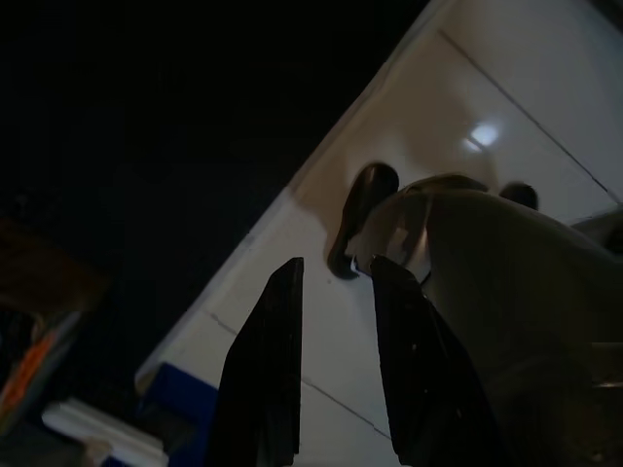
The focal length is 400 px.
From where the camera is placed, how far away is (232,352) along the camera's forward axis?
0.252ft

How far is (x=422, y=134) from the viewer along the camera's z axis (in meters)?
0.61

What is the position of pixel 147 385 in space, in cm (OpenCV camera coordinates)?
(-29.7, 27.3, 70.2)

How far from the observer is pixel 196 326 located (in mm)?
672

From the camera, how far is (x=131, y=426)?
0.67m

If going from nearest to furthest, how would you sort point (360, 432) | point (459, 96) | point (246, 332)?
point (246, 332)
point (459, 96)
point (360, 432)

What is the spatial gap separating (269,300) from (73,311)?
609mm

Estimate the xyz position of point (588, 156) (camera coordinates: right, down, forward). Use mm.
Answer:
(436, -122, 630)

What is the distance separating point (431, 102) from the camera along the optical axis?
60.1 cm

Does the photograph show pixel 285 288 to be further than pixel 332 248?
No

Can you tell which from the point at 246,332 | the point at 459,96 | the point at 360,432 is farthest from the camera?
the point at 360,432

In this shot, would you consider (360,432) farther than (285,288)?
Yes

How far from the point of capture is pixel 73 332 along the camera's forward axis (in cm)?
63.0

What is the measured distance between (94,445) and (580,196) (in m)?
0.89

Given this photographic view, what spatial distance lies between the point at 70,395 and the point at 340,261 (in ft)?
1.69

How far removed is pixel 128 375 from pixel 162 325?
0.396ft

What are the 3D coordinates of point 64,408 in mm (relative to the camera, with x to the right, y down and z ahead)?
(-404, 284, 638)

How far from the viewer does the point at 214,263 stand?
64.4cm

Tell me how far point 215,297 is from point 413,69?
0.47 metres

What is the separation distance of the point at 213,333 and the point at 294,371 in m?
0.64

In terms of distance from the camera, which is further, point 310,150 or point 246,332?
point 310,150

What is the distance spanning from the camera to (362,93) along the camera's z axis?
593 mm

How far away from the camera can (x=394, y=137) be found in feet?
1.99
